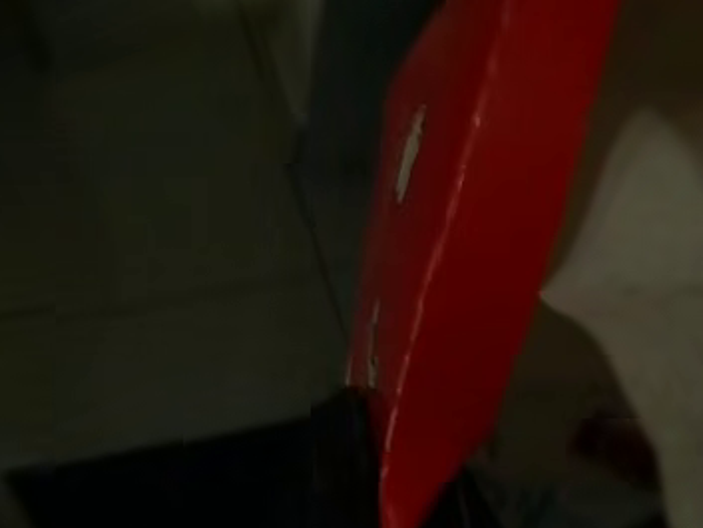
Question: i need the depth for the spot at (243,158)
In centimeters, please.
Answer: 99.3 centimeters.

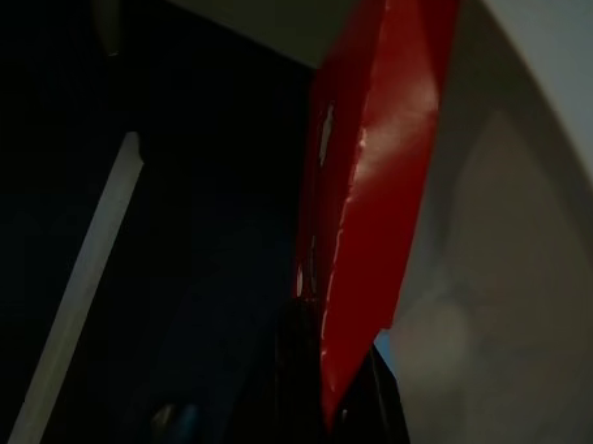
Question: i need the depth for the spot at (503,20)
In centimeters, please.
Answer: 7.0 centimeters.

